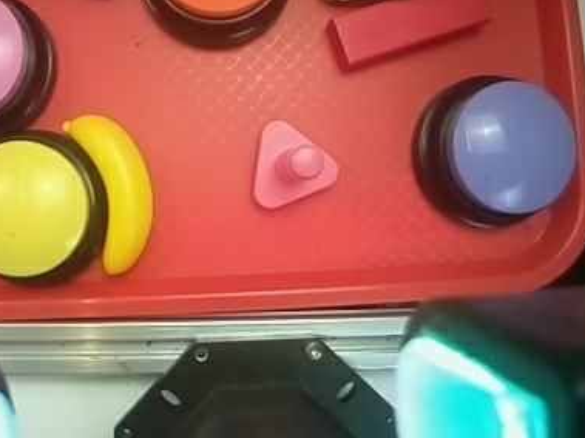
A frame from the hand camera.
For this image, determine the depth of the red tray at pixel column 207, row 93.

29cm.

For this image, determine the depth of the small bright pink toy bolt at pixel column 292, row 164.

24cm.

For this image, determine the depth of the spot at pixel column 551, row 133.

29cm.

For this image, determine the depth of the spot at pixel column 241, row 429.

22cm.

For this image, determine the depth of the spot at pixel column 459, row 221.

31cm.

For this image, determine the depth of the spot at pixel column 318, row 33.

30cm.

